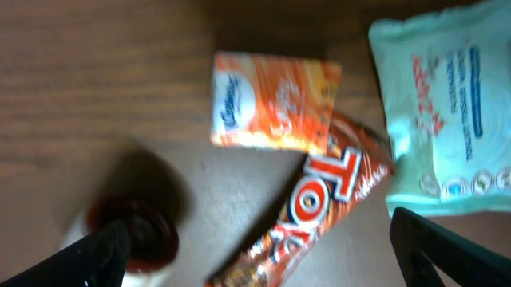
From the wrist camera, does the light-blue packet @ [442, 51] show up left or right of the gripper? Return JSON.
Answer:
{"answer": "right"}
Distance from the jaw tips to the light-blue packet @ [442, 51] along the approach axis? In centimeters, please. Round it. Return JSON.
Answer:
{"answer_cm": 8}
